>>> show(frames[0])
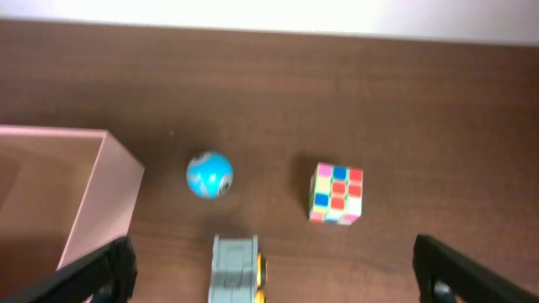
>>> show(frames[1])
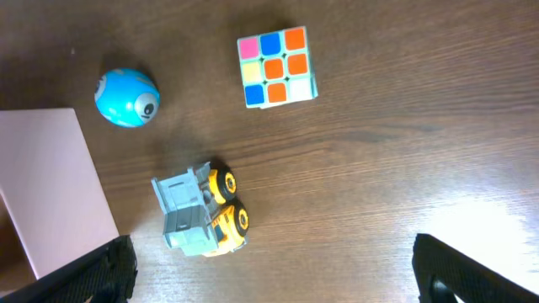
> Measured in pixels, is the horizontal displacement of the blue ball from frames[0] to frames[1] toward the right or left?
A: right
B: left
B: left
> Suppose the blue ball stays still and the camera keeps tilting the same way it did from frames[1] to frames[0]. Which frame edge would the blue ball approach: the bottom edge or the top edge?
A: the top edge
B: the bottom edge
B: the bottom edge
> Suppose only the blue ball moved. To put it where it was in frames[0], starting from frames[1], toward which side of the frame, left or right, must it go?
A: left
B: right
B: right
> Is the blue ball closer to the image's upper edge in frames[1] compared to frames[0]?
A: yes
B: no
A: yes
